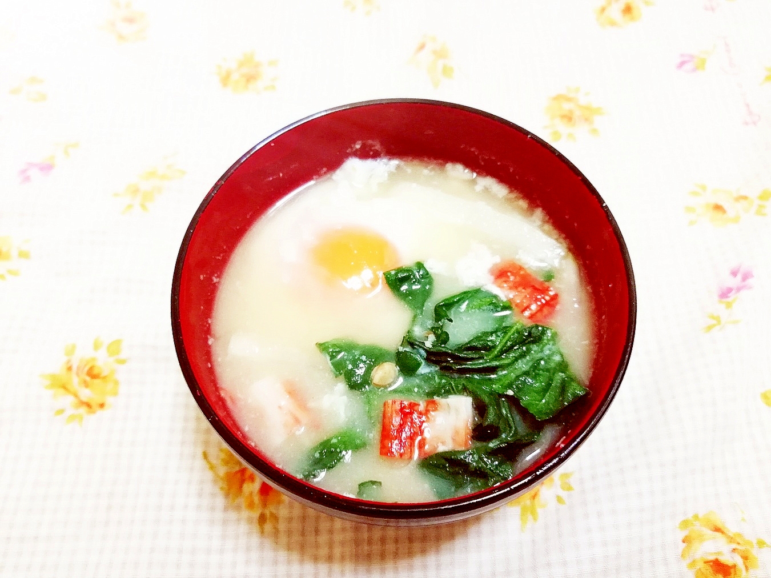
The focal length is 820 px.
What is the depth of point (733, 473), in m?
0.22
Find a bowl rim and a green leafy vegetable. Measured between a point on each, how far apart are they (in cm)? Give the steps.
Bowl rim: pixel (376, 506), depth ≈ 17.8 cm
Green leafy vegetable: pixel (458, 366), depth ≈ 21.8 cm
Difference across the image ≈ 3.4 cm
Depth difference = 21.8 - 17.8 = 4.0 cm
Distance = sqrt(difference across the image^2 + depth difference^2) = sqrt(3.4^2 + 4.0^2) = 5.2 cm
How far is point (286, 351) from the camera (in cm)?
23.3
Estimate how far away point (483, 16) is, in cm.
31.5
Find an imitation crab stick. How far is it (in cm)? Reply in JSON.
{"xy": [425, 427], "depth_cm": 21.2}
